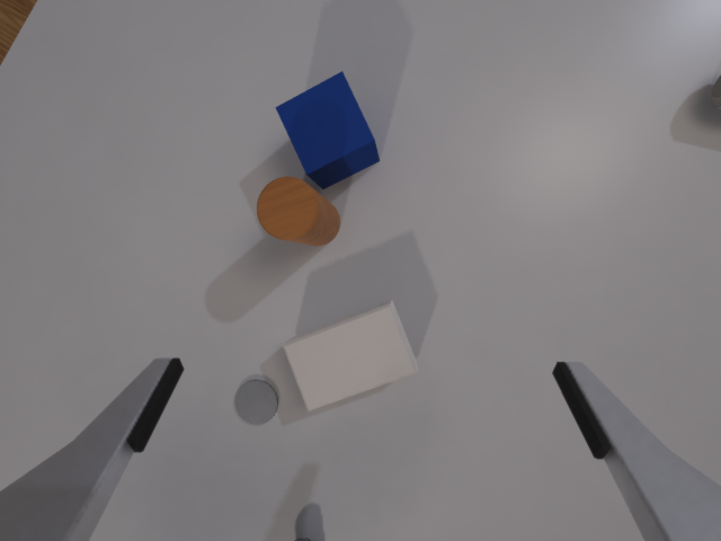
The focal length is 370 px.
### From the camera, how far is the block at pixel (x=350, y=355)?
approx. 0.182m

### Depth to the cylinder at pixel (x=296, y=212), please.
approx. 0.151m

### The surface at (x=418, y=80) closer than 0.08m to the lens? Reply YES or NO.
NO

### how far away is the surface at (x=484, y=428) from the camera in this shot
approx. 0.197m

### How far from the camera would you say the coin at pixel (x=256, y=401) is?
approx. 0.210m

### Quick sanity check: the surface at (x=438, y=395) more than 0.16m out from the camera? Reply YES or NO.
YES

